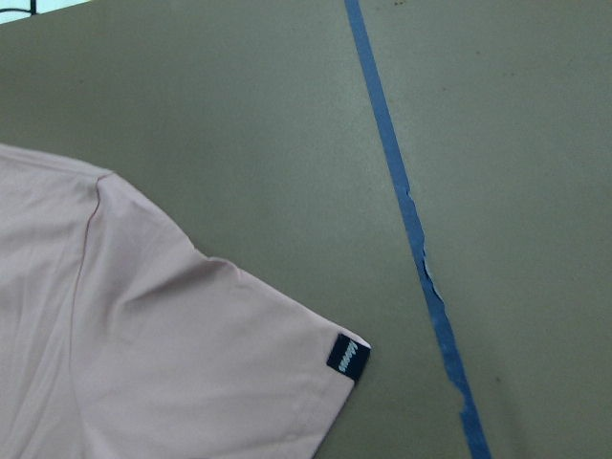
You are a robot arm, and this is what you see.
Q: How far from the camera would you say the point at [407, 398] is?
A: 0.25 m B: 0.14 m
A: A
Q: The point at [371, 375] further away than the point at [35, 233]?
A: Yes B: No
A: B
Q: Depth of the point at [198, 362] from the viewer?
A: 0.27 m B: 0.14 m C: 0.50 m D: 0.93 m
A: A
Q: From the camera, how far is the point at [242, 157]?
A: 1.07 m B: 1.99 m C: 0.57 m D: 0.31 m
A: D
